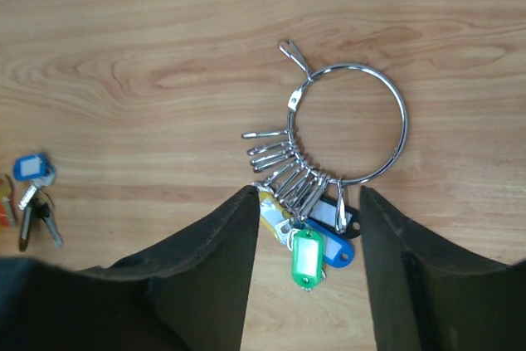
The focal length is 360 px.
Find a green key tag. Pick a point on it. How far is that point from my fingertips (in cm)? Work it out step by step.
Where the fingertips would meet: pixel (295, 193), depth ≈ 14.9 cm
Green key tag: pixel (307, 242), depth ≈ 25.1 cm
Ahead = object depth - fingertip depth = 25.1 - 14.9 = 10.2 cm
Right of the fingertips ≈ 0.4 cm
Down from the fingertips ≈ 4.7 cm
Straight-line distance = √(ahead² + right² + down²) = √(10.2² + 0.4² + 4.7²) = 11.2 cm
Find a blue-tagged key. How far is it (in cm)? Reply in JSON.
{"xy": [31, 164], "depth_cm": 32.4}
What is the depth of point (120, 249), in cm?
31.4
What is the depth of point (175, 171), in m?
0.29
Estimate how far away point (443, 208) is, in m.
0.24
